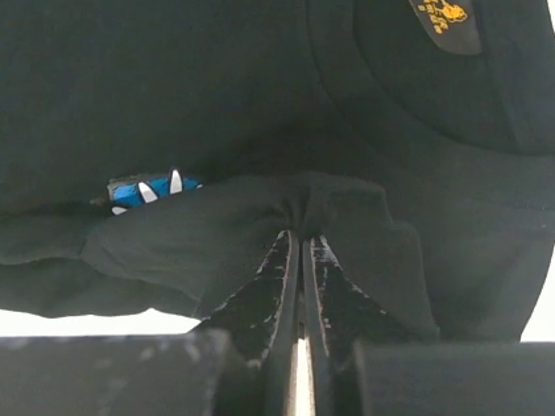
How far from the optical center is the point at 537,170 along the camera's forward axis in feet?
0.772

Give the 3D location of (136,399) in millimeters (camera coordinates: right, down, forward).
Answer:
(-9, 12, 33)

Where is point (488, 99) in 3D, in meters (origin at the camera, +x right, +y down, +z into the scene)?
(0.101, -0.052, 0.239)

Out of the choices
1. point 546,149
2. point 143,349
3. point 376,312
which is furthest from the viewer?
point 546,149

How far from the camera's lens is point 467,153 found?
0.247 m

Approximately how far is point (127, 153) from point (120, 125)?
0.017 metres

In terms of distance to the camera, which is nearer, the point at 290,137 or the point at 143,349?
the point at 143,349

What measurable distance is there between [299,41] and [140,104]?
10.7 centimetres

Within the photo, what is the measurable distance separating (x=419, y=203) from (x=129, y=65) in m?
0.186

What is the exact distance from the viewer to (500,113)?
0.782 ft

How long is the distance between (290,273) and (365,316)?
0.027m

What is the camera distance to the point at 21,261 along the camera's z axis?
36.9 cm

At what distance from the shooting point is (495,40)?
9.05 inches

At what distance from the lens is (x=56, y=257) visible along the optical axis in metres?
0.362

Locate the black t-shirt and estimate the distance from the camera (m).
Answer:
[146, 17], 0.293 m

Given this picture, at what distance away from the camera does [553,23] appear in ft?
0.727

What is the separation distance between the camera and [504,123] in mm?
239

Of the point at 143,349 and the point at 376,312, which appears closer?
the point at 143,349
